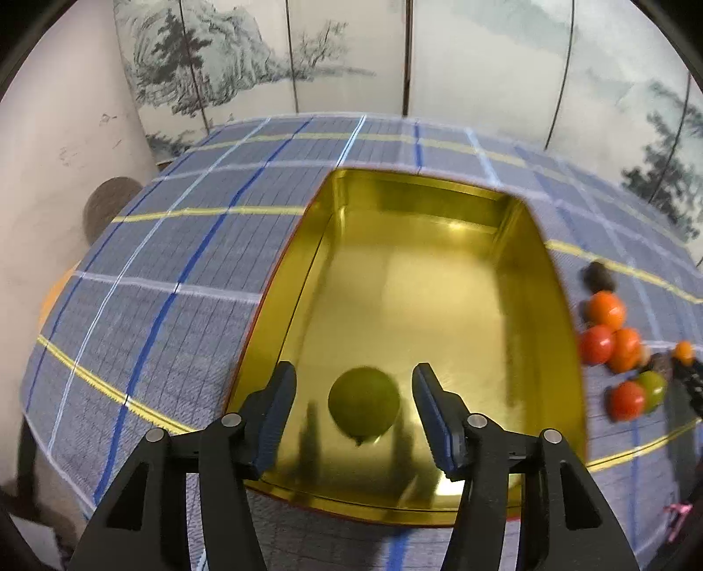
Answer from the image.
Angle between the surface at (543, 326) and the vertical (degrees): 1
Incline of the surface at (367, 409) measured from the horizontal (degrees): 27
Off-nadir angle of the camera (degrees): 38
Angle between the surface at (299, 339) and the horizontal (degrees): 12
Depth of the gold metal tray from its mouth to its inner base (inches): 1.7
